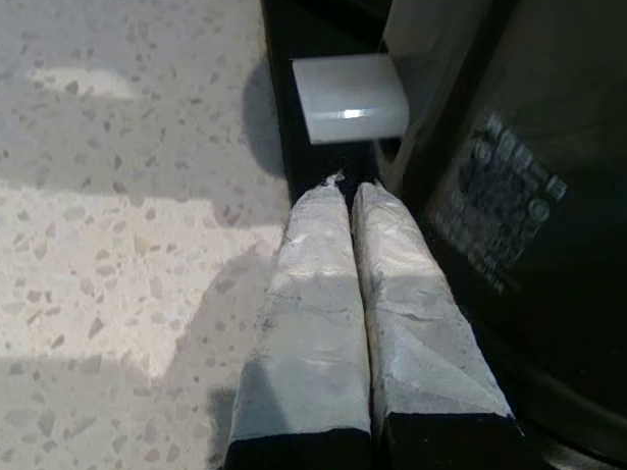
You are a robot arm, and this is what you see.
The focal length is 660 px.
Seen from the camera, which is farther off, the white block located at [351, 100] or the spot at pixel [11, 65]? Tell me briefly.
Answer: The spot at pixel [11, 65] is deeper.
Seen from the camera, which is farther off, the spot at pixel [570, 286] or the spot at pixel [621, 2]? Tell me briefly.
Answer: The spot at pixel [570, 286] is deeper.
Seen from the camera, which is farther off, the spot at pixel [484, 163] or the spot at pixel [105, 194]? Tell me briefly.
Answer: The spot at pixel [105, 194] is deeper.
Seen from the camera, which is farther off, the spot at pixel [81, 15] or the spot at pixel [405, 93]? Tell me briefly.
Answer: The spot at pixel [81, 15] is deeper.
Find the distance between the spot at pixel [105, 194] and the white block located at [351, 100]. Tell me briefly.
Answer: Roughly 3.3 inches.
